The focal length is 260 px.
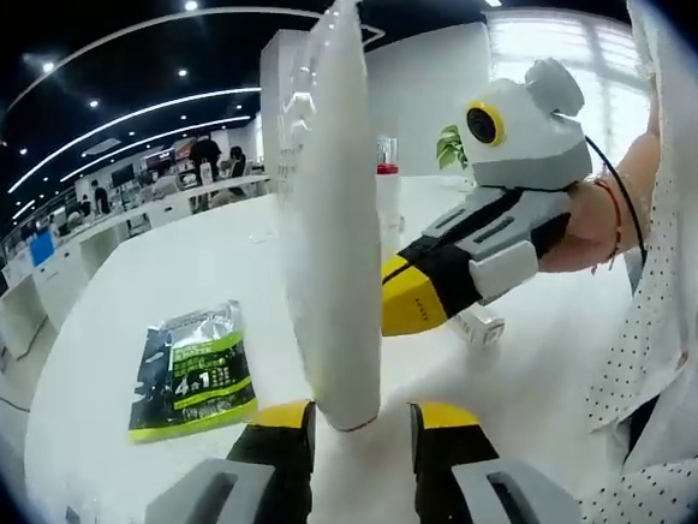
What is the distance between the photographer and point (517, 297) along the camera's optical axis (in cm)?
24.6

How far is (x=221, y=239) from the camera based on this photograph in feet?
1.615

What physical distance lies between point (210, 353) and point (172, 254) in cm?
38.2

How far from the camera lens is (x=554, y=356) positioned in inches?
6.21

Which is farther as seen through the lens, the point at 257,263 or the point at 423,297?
the point at 257,263

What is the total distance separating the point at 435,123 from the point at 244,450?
2852 millimetres

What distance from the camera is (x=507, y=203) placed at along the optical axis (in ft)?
0.425

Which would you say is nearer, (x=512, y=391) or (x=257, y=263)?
(x=512, y=391)

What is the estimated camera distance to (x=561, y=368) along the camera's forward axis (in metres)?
0.144

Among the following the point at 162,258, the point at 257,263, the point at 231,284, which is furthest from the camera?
the point at 162,258

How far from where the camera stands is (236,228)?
22.16 inches

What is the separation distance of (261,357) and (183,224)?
0.750 metres

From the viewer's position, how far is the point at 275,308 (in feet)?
0.839

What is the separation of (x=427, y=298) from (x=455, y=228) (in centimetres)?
5.7

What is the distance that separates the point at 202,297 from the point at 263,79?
10.489 ft

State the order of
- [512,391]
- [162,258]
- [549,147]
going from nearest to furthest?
1. [549,147]
2. [512,391]
3. [162,258]

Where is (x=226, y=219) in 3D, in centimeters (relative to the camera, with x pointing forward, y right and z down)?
(67.2, -35.6, -12.9)

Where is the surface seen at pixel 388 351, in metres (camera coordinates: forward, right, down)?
(0.192, 0.032, 0.071)

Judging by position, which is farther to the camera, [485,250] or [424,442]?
[485,250]

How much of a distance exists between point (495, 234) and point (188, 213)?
92.01 inches

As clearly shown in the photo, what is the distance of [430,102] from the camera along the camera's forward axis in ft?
7.322

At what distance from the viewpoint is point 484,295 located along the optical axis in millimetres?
99

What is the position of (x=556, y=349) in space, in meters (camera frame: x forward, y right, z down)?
(0.165, 0.191, 0.075)
